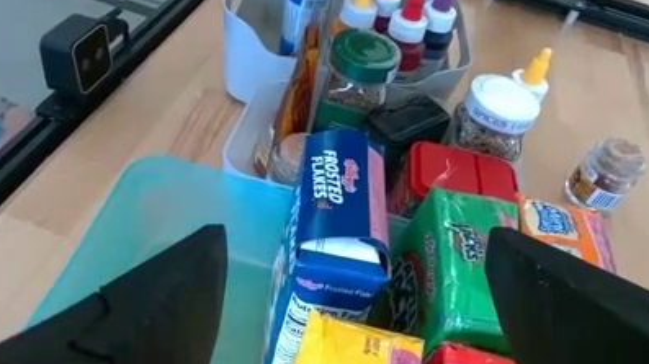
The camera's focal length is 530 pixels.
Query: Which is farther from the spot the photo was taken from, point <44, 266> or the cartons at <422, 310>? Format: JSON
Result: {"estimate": "point <44, 266>"}
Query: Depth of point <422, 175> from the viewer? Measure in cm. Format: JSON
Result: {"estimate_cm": 30.4}
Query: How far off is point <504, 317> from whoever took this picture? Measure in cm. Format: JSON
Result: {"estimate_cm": 10.0}
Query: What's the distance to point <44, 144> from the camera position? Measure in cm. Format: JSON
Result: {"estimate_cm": 36.7}
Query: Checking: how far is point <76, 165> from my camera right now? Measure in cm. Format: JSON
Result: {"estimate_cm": 36.4}
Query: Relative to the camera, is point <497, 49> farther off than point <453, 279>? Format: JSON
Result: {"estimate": true}
